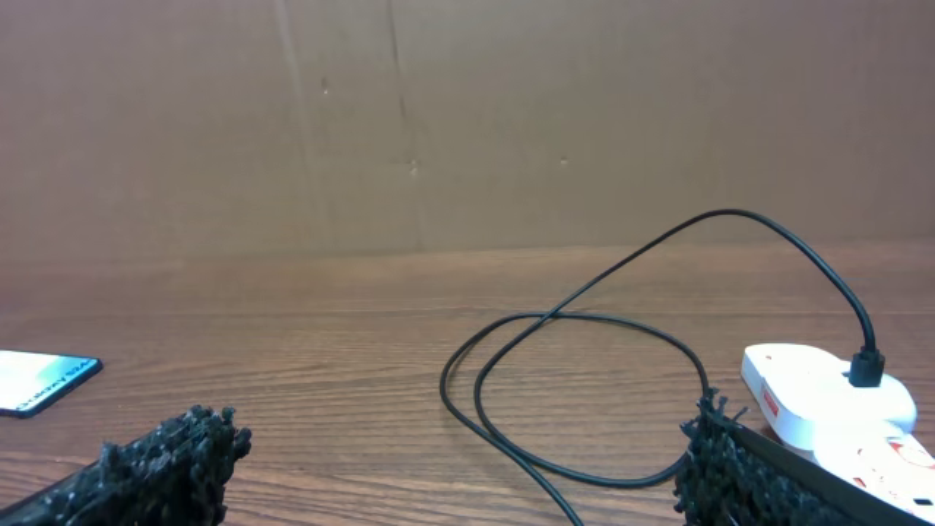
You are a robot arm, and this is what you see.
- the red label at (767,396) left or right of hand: right
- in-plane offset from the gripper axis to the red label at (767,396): 19.1 centimetres right, then 13.0 centimetres down
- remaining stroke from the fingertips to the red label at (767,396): 16.4 centimetres
